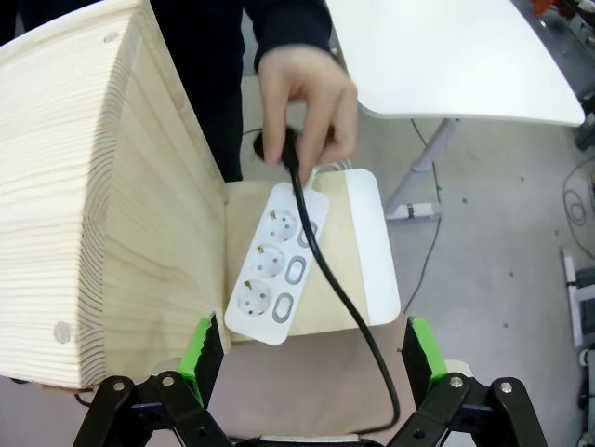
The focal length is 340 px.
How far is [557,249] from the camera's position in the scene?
1392 mm

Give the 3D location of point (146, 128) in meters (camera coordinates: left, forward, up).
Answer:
(0.085, 0.170, 0.058)

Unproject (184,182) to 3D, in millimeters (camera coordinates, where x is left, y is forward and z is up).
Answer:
(86, 243, 36)

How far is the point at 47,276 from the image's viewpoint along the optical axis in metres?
0.099

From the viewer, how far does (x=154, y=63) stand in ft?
0.587

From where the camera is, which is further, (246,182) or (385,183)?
(385,183)

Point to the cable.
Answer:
(342, 296)

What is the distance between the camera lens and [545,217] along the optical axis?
1.443 metres

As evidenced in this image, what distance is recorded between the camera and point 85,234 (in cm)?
10.6

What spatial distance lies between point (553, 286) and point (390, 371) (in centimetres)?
149.1

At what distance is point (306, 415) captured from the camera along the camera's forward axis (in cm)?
39.0

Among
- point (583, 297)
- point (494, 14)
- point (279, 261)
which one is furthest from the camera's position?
point (583, 297)

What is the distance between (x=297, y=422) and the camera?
0.387 meters

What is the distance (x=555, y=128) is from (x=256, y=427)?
7.572 ft

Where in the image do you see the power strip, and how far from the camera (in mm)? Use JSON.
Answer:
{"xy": [277, 264], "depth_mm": 358}

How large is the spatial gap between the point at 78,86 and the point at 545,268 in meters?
1.844

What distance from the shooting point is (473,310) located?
130.3cm

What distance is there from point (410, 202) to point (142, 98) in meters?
1.414

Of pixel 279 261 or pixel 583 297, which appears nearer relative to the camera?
pixel 279 261
